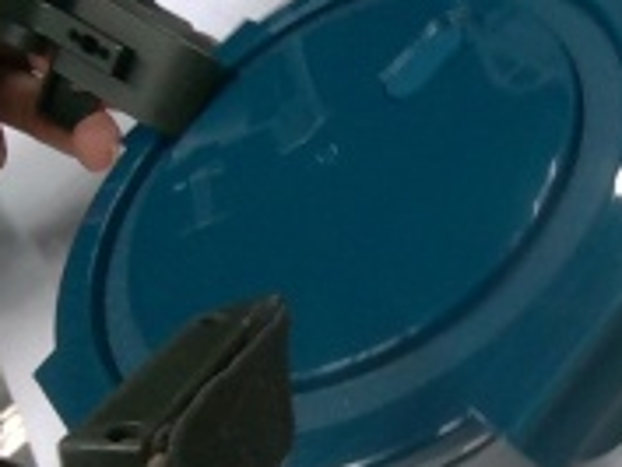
How far do you reckon the teal lid seen at (x=388, y=205) is from the point at (x=476, y=205), in mm?
=> 19 mm.
How far do you reckon the point at (x=240, y=33) is from the point at (x=567, y=159), in mm?
=> 114 mm.
How far do you reckon the point at (x=117, y=300) is from the point at (x=124, y=222), in mm?
=> 25 mm.
How far do you reckon the point at (x=103, y=366) is from the point at (x=493, y=208), in mm?
=> 88 mm.
Depth-wise, which is further back, the point at (x=493, y=208) or the point at (x=240, y=33)?
=> The point at (x=240, y=33).
